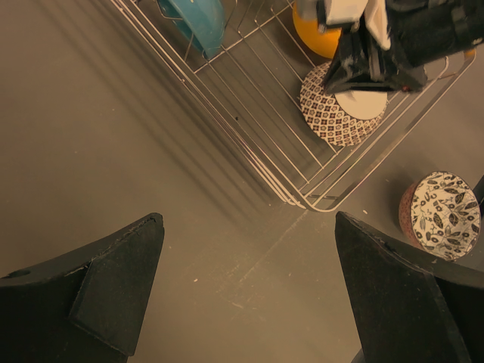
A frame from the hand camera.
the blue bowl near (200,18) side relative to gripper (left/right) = left
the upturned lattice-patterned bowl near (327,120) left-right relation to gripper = right
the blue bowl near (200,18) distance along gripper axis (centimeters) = 22
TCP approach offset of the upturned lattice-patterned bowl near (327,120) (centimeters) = 21
